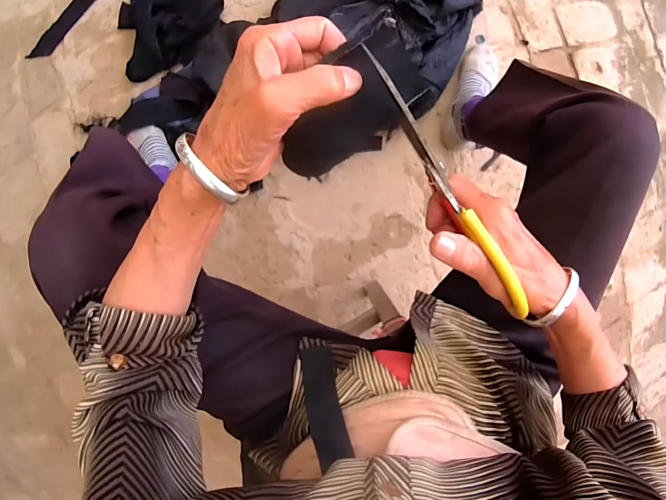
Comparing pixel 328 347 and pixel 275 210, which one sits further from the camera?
pixel 275 210

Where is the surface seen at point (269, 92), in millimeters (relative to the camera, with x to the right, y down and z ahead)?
(-33, -78, 191)

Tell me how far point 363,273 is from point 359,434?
0.489 meters

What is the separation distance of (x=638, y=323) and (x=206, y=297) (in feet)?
3.733

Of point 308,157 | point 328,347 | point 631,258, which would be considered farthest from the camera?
point 631,258

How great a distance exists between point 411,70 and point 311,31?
0.221 ft

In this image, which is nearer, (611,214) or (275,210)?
(611,214)

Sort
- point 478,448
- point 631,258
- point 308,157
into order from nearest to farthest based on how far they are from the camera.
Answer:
point 478,448 < point 308,157 < point 631,258

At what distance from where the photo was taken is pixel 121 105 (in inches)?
27.83

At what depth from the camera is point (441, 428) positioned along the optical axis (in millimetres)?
324

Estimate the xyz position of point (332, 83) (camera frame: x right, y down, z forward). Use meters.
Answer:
(-0.002, -0.085, 0.197)

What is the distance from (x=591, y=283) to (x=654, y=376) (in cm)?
104.7

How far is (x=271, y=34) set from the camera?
205 mm

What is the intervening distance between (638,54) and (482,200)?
96.5 centimetres

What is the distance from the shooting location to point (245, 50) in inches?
8.10

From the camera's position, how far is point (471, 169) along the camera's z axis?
0.783m

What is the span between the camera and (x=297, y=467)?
366mm

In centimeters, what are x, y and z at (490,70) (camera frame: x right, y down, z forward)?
(29.9, -35.0, 69.2)

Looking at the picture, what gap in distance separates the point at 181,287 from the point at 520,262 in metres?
0.240

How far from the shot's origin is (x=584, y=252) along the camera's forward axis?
372 mm

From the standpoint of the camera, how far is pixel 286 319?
1.384 feet

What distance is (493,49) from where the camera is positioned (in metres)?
0.728
